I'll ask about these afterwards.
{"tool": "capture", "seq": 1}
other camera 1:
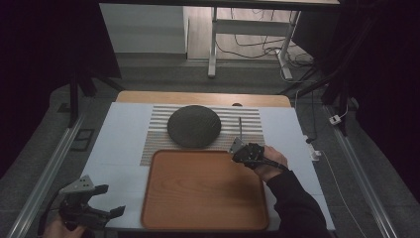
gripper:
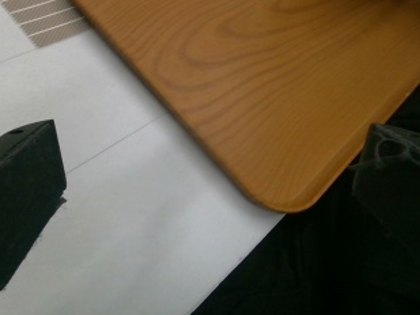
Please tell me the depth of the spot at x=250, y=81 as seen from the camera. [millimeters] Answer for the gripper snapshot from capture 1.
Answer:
242 mm
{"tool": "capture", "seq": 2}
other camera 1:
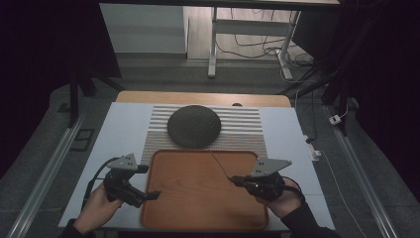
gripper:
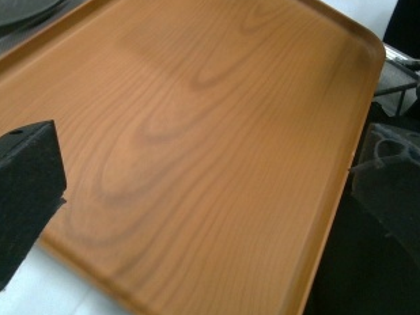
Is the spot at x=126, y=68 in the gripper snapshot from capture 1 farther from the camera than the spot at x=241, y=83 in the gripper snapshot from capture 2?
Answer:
no
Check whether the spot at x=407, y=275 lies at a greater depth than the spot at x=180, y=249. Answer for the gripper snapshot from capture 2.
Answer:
yes
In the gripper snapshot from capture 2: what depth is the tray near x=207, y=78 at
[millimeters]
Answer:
263 mm
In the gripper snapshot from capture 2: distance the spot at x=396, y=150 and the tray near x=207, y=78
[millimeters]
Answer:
204 mm
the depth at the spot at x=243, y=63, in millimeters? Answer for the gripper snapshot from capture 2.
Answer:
285 mm
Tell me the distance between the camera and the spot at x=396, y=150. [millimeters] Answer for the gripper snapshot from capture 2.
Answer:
77 mm
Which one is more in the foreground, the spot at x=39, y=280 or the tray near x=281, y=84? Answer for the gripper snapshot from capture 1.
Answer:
the spot at x=39, y=280
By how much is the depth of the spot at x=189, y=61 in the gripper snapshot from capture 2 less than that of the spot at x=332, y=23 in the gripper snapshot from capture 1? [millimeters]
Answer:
45 mm
